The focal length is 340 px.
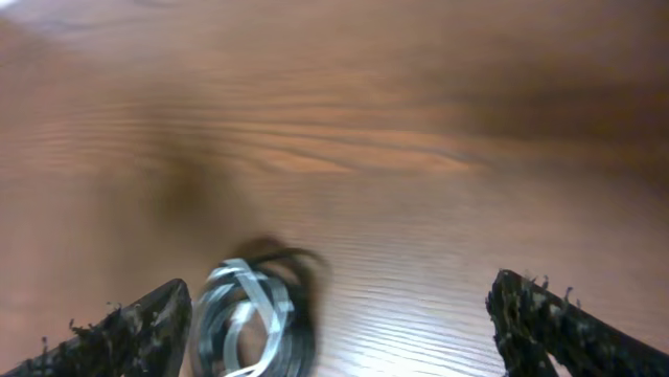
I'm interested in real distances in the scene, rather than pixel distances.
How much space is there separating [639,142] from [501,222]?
9.0 cm

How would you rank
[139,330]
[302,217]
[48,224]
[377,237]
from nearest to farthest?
[139,330] < [377,237] < [302,217] < [48,224]

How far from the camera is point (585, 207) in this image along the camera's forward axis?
0.682 ft

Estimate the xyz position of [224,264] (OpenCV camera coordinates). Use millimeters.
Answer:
(-102, 73, 322)

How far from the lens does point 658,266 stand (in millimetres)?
189

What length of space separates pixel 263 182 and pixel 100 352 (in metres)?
0.263

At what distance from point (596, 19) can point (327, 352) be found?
30.3 centimetres

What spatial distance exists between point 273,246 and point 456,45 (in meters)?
0.225

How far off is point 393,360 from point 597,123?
209 millimetres

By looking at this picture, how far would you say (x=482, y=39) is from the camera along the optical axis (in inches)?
9.96

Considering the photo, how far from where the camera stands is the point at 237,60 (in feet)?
1.203

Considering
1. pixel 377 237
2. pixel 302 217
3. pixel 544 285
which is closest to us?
pixel 544 285

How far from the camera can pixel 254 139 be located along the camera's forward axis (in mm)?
337

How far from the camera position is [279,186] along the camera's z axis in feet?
1.030

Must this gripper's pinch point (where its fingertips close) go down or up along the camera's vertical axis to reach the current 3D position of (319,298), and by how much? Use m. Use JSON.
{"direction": "down", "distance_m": 0.056}

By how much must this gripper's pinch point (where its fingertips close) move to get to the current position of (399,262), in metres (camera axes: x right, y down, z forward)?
(0.051, 0.021, 0.159)

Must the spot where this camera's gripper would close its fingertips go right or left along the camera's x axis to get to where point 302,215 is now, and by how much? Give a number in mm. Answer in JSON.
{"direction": "left", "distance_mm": 25}

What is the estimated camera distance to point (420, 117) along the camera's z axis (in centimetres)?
26.5

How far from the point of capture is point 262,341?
0.294 metres

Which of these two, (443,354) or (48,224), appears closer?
(443,354)

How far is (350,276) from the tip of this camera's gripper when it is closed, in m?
0.179

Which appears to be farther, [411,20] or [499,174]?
[411,20]

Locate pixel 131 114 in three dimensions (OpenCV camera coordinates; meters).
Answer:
(-0.262, -0.095, 0.440)

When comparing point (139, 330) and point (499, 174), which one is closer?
point (139, 330)

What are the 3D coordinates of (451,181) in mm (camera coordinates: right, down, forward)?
(87, -4, 247)

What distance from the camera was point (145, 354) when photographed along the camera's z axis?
0.075 meters

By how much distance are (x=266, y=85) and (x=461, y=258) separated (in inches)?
9.55
